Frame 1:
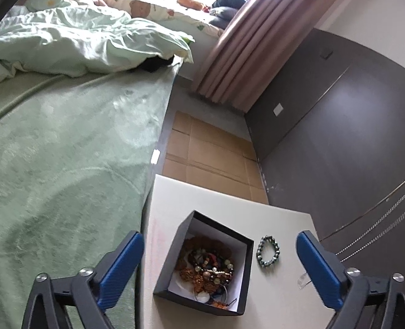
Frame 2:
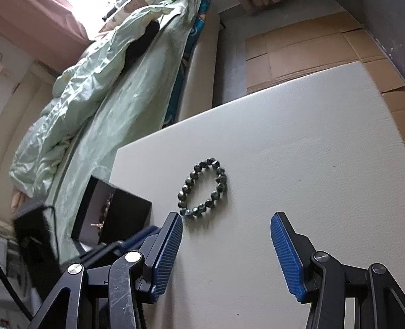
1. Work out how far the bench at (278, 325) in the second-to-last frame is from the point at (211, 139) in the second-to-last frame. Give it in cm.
Roughly 116.5 cm
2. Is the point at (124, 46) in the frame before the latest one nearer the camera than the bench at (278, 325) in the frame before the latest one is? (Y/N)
N
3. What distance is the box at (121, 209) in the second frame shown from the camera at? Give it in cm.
Roughly 23.7 cm
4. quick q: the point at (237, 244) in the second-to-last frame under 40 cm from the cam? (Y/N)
Y
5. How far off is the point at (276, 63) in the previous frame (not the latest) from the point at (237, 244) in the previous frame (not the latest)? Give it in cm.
Roughly 158.7 cm
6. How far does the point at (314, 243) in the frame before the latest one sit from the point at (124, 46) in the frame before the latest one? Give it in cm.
Roughly 67.6 cm
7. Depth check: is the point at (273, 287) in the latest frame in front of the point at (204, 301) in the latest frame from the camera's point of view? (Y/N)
Y
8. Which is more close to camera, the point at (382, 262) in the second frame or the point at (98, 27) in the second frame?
The point at (382, 262) in the second frame
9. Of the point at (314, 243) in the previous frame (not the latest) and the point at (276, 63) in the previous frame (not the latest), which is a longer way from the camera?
The point at (276, 63) in the previous frame (not the latest)
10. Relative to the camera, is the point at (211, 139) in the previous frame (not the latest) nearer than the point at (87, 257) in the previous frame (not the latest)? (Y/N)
N
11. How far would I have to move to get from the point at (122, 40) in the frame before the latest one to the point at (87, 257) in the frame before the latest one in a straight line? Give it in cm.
Roughly 64.5 cm
